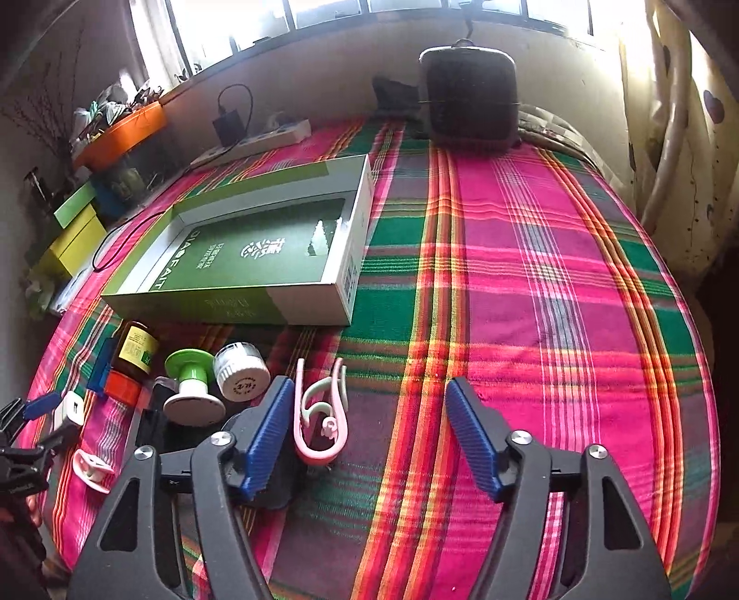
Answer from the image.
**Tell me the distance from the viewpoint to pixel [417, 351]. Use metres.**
~0.141 metres

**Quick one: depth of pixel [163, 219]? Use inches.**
~9.9 inches

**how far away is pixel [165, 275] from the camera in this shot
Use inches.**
~9.0 inches

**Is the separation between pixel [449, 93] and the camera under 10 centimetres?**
no

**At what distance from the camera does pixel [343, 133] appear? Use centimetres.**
~40.1 centimetres

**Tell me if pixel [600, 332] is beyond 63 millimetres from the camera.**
yes

